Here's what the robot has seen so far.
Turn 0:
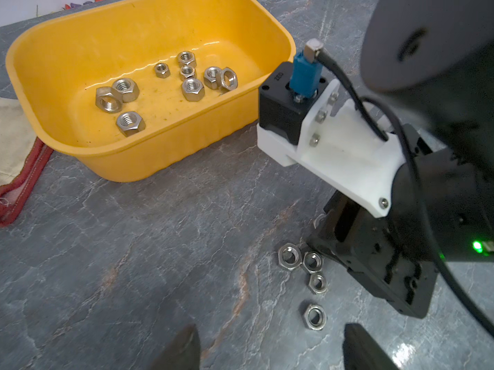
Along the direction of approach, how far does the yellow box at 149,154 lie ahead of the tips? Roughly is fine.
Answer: 136 mm
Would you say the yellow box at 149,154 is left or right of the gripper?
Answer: Left
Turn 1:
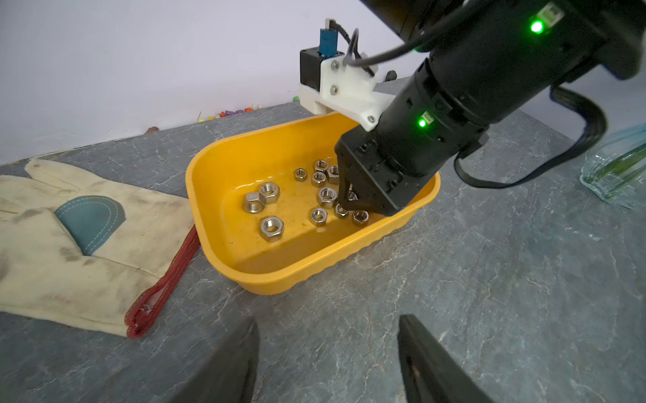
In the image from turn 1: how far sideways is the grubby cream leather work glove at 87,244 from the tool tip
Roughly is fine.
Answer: 233 mm left
